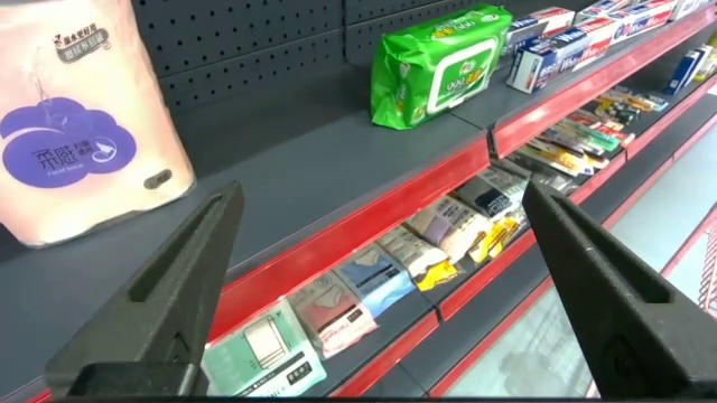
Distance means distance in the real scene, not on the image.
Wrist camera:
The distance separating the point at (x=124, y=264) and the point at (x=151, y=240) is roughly 32 mm.
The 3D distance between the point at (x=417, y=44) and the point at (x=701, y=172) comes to 2203 mm.
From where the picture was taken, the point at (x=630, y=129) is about 1205 mm away.
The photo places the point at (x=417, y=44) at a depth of 401 mm.
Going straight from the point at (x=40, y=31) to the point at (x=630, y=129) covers 1479 mm.
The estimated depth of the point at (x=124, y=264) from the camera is 329 mm.
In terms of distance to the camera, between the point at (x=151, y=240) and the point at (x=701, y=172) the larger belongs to the point at (x=701, y=172).
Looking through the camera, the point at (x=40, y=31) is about 263 mm away.
